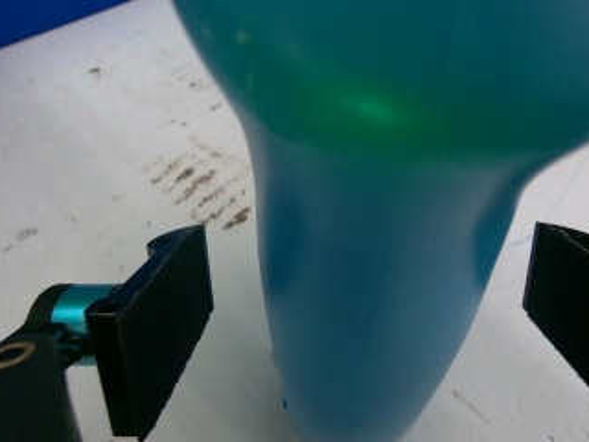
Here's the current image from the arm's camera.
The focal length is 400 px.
If I'm looking through this camera, how far away is the surface at (78, 395)? Answer: 15.4 centimetres
The surface at (173, 220) or the surface at (230, 369): which one is farther away from the camera? Answer: the surface at (173, 220)
I'd like the distance from the camera to the surface at (39, 162). Answer: 23.8 centimetres
how far apart the surface at (516, 321) and the surface at (78, 395) Answer: 17.5 centimetres
Which object lies further away from the lens, the surface at (516, 321) or the surface at (243, 190)? Answer: the surface at (243, 190)
Tell me the distance between the surface at (39, 162) and the surface at (243, 190). Answer: 12.1 centimetres
How far does the surface at (207, 209) lie from the point of view of this shot? Answer: 21.0 centimetres
